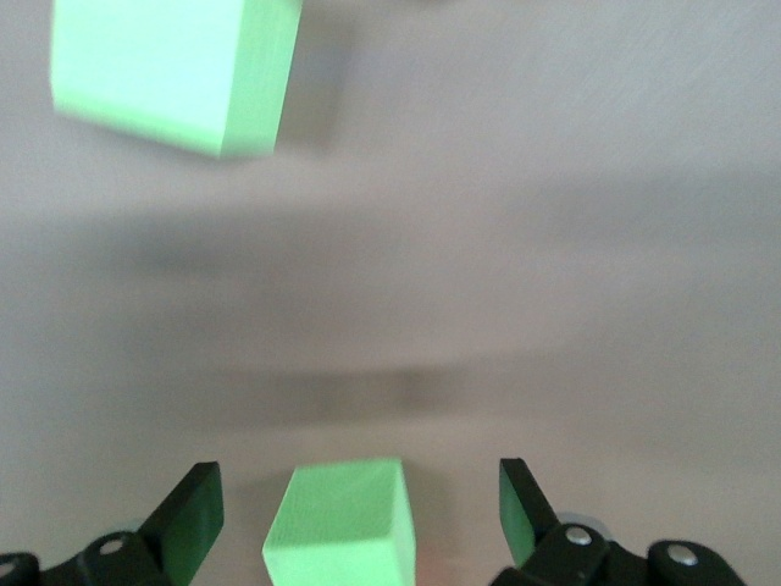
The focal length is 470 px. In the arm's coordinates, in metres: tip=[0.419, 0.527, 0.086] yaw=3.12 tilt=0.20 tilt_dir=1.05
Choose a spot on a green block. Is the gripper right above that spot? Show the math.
Green block: at (343, 531)
Where the gripper would land: (387, 359)
Error right in the image ≈ -0.017 m
Error up in the image ≈ -0.064 m
Image right, in the arm's axes = (cos(yaw), sin(yaw)) = (cos(3.12), sin(3.12)) = (-1.000, 0.022)
Image up, in the arm's axes = (-sin(yaw), cos(yaw)) = (-0.022, -1.000)
Move = error right × image right + error up × image up = -0.017 × (-1.000, 0.022) + (-0.064) × (-0.022, -1.000) = (0.018, 0.064) m
Goal = tip + move = (0.419, 0.527) + (0.018, 0.064) = (0.437, 0.591) m
Distance to move = √(0.018² + 0.064²) = 0.066 m
Lined up (within 0.02 m)? 0.066 ≥ 0.02, so no
